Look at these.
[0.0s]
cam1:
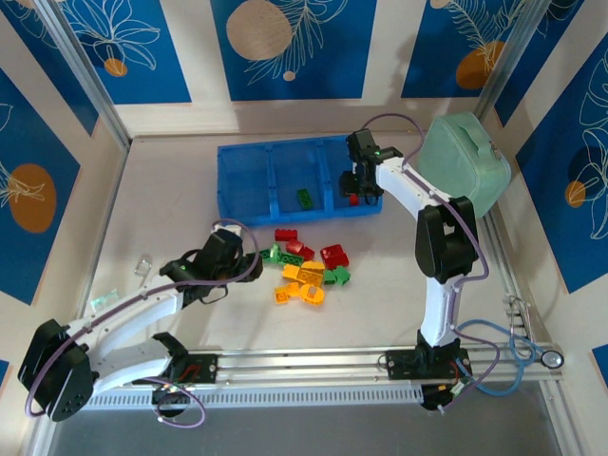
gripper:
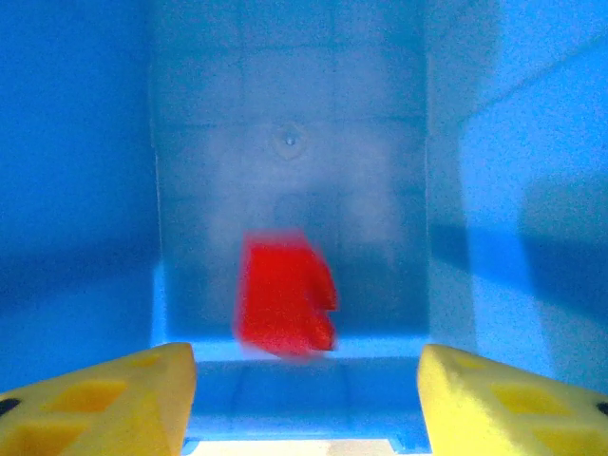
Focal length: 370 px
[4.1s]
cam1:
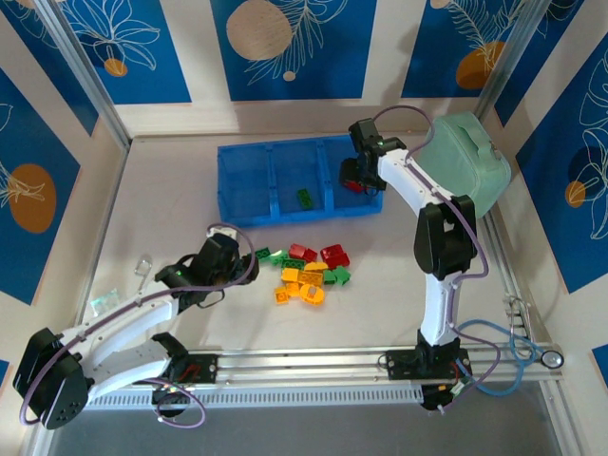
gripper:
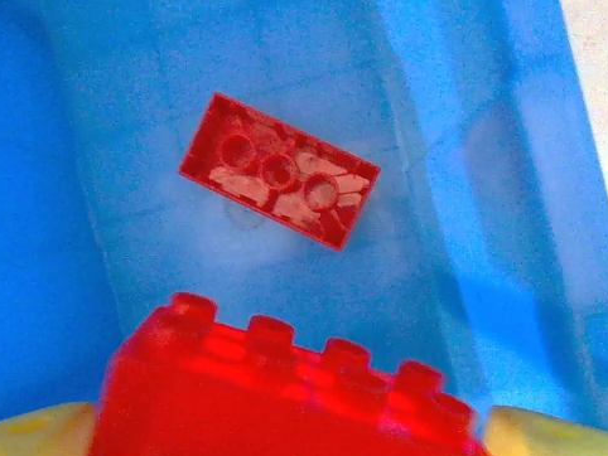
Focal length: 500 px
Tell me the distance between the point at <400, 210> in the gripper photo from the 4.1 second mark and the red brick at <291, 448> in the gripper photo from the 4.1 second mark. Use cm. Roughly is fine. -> 13 cm
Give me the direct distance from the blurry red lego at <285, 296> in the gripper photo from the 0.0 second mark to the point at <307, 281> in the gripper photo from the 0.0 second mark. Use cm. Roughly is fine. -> 1 cm
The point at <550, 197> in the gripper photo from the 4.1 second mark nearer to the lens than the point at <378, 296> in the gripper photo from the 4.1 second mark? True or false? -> True
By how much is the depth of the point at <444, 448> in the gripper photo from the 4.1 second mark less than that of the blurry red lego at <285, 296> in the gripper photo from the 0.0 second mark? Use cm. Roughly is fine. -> 6 cm
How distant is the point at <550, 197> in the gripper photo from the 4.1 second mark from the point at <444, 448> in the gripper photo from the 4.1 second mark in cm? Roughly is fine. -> 4 cm
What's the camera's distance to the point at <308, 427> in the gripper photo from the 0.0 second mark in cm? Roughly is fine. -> 12 cm
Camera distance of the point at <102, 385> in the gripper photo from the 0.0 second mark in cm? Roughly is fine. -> 7 cm
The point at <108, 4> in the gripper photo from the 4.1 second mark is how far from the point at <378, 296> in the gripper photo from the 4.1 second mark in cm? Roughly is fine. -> 16 cm
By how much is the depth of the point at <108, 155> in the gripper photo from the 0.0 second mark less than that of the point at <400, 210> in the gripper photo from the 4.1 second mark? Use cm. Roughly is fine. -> 6 cm
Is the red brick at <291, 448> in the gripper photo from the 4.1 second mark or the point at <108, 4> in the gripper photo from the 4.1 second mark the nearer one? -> The red brick at <291, 448> in the gripper photo from the 4.1 second mark
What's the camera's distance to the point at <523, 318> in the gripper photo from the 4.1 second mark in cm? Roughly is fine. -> 11 cm
